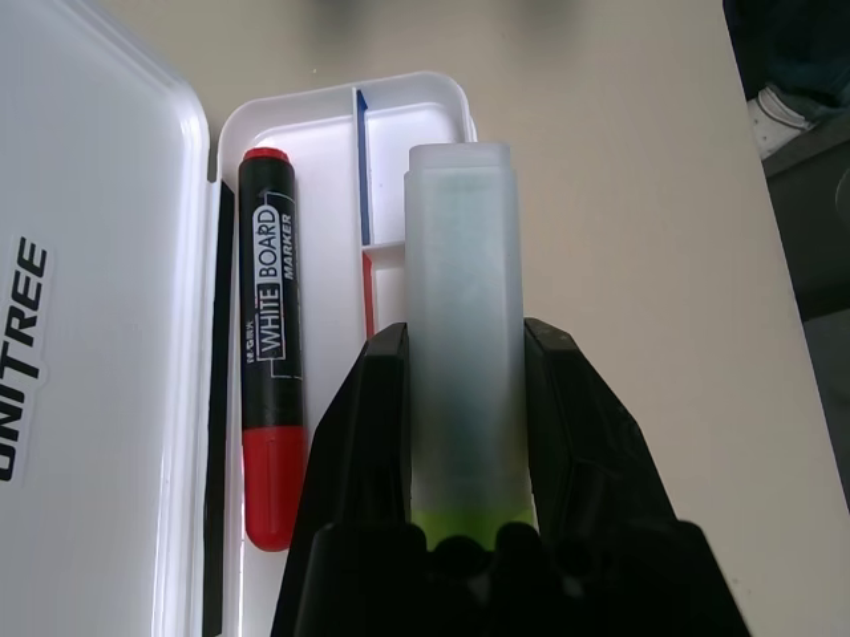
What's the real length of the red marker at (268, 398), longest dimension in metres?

I'd say 0.123 m.

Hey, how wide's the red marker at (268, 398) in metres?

Probably around 0.017 m.

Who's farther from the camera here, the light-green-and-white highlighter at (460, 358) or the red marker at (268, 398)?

That's the red marker.

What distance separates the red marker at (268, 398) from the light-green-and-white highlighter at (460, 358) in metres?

About 0.068 m apart.

